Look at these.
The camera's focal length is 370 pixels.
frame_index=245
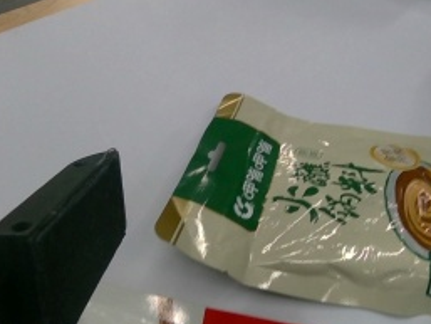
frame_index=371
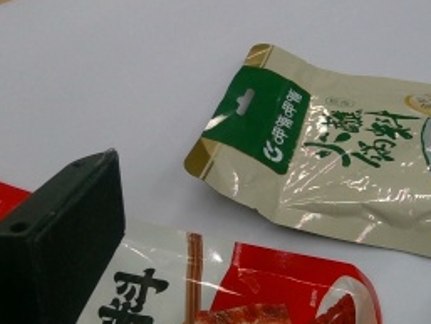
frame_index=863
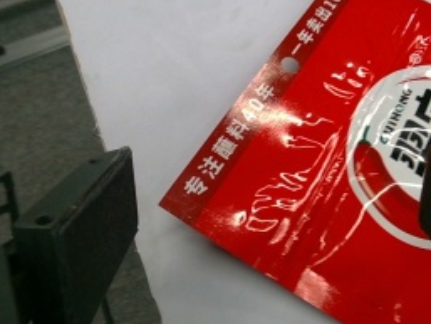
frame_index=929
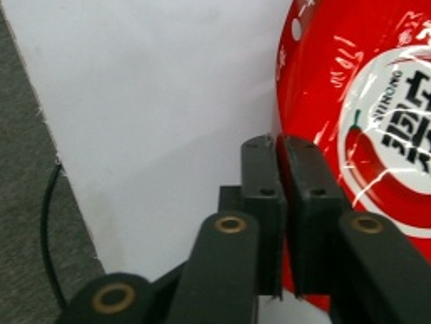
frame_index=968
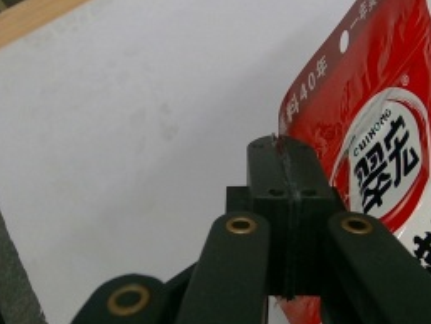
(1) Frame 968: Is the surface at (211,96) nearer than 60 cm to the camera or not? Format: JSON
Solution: {"answer": true}
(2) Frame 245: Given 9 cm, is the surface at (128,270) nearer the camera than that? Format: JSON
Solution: {"answer": false}
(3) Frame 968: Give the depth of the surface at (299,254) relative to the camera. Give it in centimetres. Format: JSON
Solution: {"answer_cm": 8.1}
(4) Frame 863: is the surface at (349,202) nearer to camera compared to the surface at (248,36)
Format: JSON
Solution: {"answer": true}
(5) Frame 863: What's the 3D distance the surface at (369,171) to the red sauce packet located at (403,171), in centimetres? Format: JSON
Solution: {"answer_cm": 1.3}
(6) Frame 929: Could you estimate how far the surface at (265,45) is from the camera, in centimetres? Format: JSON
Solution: {"answer_cm": 15.6}
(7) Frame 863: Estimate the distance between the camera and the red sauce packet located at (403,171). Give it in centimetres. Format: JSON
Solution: {"answer_cm": 13.4}
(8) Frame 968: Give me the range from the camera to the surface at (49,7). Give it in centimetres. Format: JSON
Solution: {"answer_cm": 37.9}
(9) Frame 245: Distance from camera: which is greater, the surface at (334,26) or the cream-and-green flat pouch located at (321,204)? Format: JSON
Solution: {"answer": "surface at (334,26)"}
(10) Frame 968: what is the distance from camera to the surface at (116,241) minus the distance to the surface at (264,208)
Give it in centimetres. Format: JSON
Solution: {"answer_cm": 14.9}
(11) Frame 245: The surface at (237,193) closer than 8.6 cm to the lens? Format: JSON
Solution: {"answer": false}
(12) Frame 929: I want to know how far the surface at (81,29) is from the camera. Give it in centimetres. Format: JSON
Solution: {"answer_cm": 16.1}
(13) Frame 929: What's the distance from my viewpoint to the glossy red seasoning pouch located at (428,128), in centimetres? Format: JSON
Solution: {"answer_cm": 13.1}
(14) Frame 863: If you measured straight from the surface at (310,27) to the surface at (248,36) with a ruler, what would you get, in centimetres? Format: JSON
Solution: {"answer_cm": 3.7}
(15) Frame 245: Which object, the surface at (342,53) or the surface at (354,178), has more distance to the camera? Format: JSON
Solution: {"answer": "surface at (342,53)"}
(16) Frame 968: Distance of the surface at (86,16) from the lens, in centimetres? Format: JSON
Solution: {"answer_cm": 33.9}
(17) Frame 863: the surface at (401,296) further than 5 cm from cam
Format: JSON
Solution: {"answer": true}
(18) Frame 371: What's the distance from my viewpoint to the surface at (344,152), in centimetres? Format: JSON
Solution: {"answer_cm": 18.9}
